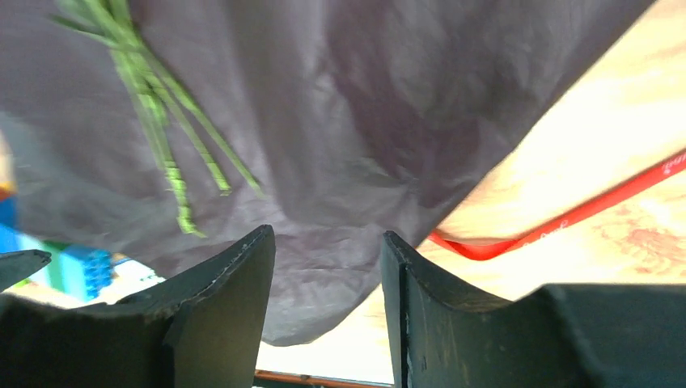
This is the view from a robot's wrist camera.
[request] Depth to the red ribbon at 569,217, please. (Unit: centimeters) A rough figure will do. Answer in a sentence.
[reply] Its depth is about 16cm.
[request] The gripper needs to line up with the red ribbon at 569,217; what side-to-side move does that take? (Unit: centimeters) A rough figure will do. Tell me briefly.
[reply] Just about 11cm to the right.
